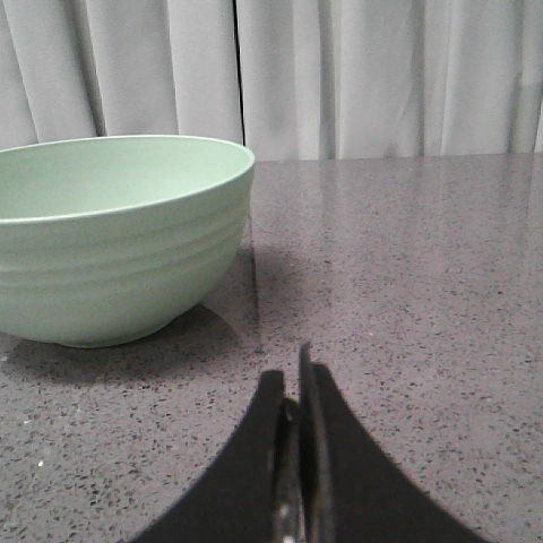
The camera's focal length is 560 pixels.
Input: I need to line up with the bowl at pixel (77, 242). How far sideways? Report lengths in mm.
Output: 95 mm left
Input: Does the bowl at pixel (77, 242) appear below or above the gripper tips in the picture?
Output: above
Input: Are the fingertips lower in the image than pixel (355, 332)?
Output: yes
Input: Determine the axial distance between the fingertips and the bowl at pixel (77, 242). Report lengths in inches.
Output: 5.2 in
